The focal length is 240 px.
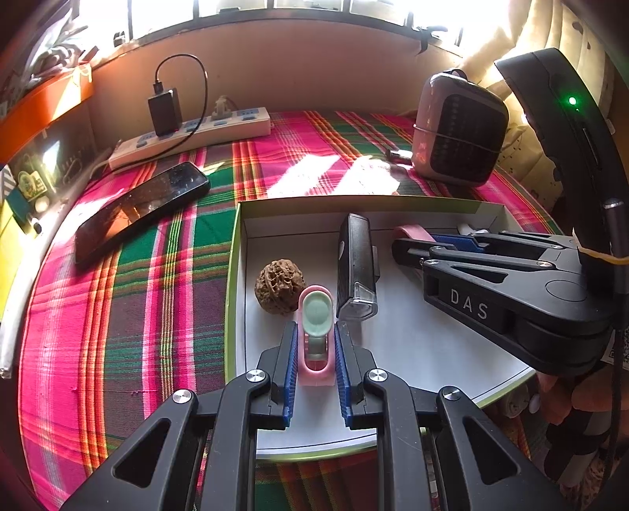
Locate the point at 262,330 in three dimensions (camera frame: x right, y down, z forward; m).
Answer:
(-0.030, 0.035, 0.131)

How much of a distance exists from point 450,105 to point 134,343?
33.1 centimetres

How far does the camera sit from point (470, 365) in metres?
0.123

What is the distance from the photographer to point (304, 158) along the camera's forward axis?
254 millimetres

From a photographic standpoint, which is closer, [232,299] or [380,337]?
[232,299]

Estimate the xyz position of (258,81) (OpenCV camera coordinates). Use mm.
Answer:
(-103, -339, 337)

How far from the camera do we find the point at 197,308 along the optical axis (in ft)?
0.456

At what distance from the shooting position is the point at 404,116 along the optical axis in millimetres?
424

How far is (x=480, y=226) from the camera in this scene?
0.195m

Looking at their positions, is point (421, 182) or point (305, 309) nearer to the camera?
point (305, 309)

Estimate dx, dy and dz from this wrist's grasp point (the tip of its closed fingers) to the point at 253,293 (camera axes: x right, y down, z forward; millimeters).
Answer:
(-37, -19, 14)

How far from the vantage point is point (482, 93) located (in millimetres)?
157

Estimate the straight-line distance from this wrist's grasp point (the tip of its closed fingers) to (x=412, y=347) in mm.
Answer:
60

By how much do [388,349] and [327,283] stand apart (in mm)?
56

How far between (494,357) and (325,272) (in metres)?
0.135

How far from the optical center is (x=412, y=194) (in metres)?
0.229

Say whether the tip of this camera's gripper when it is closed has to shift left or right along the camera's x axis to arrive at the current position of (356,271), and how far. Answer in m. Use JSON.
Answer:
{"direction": "right", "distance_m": 0.023}

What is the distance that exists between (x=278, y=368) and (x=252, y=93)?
461 millimetres

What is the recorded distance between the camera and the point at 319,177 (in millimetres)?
228

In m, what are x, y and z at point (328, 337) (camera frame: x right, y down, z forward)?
(0.006, 0.032, 0.109)

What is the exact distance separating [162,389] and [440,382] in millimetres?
161

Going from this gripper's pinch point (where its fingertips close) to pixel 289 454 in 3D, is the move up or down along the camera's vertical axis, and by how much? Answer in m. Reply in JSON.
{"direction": "down", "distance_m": 0.034}

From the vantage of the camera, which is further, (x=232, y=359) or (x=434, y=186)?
(x=434, y=186)

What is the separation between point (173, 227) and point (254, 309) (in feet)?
0.365

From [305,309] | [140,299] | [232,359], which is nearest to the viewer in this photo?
[232,359]

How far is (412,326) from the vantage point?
13.9cm

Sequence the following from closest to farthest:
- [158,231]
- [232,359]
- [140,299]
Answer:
[232,359] < [140,299] < [158,231]
